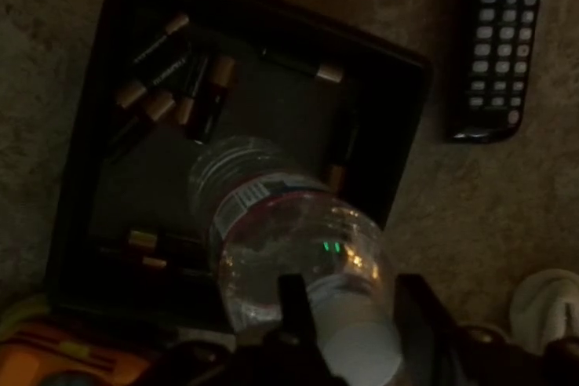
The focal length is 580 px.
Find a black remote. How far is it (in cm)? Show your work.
Position in the image: (502, 1)
Opposite edges: (460, 41), (531, 51)
Size in the image = √((531 − 460)² + (51 − 41)²) = 72 px
True size ≈ 4.3 cm
Depth = focal length × true size / size in the image = 580 × 4.3 / 72 = 34.6 cm
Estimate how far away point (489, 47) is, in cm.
33.1
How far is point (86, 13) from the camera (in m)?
0.30
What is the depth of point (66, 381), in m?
0.29
